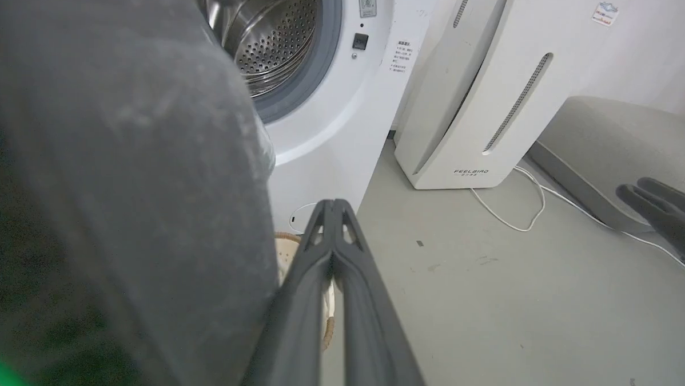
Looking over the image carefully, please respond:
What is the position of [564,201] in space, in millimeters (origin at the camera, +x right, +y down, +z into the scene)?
(914, 35, 1135)

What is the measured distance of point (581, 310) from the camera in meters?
0.736

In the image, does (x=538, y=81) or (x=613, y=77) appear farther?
(x=613, y=77)

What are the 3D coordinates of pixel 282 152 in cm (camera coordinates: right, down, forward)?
(-11.5, -7.6, 52.5)

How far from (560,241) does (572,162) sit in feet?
1.340

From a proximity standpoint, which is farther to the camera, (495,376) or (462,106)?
(462,106)

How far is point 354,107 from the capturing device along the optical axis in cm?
48.8

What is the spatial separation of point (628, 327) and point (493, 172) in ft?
1.863

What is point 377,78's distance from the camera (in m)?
0.455

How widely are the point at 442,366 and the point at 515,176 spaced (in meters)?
0.936

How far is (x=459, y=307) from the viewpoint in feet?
2.224

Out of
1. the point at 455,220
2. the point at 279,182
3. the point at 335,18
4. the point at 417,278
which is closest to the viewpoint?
the point at 335,18

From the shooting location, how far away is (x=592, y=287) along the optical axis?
0.805 m

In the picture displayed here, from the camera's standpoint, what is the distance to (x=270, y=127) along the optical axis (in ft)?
1.606

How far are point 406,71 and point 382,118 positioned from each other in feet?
0.290

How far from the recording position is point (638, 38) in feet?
3.550

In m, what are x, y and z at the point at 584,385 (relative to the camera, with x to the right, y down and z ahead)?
(0.529, 0.422, 0.583)

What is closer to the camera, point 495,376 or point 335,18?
point 335,18

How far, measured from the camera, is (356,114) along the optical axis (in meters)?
0.493

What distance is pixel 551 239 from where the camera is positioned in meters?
0.937

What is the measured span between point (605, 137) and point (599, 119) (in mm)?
74

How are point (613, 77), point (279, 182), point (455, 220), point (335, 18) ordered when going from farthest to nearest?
point (613, 77) → point (455, 220) → point (279, 182) → point (335, 18)

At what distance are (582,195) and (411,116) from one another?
0.794 meters
